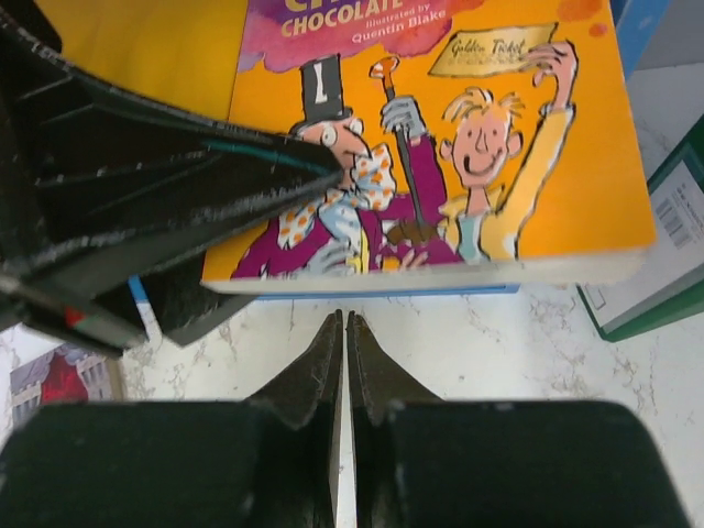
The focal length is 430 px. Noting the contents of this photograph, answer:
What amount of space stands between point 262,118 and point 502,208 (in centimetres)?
9.3

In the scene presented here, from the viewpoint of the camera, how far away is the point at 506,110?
0.419 ft

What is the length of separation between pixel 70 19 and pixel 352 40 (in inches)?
5.85

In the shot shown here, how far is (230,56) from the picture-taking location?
0.175m

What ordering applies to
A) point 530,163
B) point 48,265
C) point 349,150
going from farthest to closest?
point 349,150, point 530,163, point 48,265

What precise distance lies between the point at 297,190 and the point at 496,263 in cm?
6.0

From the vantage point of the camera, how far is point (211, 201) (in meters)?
0.121

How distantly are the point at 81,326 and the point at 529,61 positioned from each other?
15.6 centimetres

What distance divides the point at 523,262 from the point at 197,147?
9.9 centimetres

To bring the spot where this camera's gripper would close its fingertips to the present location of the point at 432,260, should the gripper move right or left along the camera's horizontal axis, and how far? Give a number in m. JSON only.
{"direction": "right", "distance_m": 0.025}

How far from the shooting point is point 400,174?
133mm

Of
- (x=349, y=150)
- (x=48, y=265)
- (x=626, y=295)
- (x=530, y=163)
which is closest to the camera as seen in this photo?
(x=48, y=265)

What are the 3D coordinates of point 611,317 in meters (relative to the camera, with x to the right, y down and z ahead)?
(0.208, 0.042, 0.340)

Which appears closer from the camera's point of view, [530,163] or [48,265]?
[48,265]

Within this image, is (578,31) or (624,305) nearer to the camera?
(578,31)

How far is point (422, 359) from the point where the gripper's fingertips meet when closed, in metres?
0.268

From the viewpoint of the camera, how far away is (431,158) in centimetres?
13.1

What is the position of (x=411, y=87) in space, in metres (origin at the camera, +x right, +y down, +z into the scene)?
(0.020, -0.059, 0.141)

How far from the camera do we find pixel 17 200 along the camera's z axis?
101mm

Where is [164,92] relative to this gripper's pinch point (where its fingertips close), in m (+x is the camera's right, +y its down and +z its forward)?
(-0.077, -0.094, 0.032)

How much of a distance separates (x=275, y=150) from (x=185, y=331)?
0.078 meters

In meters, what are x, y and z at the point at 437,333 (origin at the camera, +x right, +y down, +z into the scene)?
(0.082, 0.065, 0.404)

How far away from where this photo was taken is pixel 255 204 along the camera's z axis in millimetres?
121

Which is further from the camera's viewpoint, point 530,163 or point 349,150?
point 349,150

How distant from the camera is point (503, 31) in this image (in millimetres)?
136

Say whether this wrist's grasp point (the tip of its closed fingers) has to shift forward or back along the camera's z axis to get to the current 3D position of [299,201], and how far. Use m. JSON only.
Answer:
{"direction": "back", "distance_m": 0.020}

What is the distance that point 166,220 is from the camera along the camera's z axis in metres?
0.109
